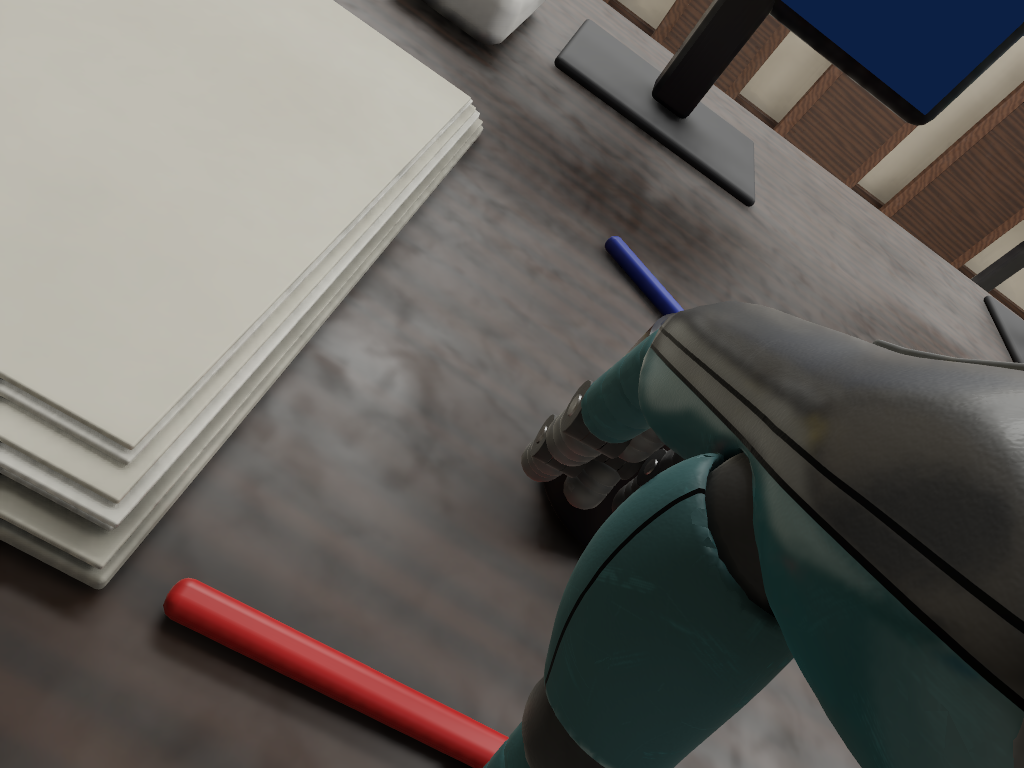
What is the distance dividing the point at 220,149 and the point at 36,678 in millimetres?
233

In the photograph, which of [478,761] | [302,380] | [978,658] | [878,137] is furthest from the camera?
[878,137]

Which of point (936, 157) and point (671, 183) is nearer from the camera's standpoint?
point (671, 183)

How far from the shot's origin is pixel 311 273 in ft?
1.029

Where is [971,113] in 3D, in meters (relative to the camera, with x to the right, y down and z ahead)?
(2.293, -1.350, 3.404)

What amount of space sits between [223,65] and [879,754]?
16.12 inches

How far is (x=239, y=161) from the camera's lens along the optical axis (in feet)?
1.067

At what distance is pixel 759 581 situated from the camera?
8.3cm

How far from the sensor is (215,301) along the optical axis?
27.0 centimetres

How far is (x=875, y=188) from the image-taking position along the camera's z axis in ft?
12.269

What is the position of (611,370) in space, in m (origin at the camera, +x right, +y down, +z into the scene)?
(0.024, -0.003, 0.163)

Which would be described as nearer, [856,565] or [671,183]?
[856,565]

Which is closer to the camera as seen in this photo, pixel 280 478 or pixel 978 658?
pixel 978 658

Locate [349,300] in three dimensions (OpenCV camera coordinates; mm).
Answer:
(-84, -43, 353)

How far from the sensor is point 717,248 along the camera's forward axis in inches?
24.86

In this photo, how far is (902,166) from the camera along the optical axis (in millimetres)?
3636

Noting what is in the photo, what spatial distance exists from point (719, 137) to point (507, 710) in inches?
28.21

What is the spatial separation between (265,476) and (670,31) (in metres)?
3.605

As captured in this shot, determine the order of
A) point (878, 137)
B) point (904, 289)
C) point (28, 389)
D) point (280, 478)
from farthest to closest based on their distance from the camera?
point (878, 137) > point (904, 289) > point (280, 478) > point (28, 389)

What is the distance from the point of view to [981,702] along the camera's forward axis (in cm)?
5.2

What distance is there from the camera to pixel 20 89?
28.4 cm

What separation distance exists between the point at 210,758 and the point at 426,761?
71 mm

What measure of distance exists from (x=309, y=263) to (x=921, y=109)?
668 mm
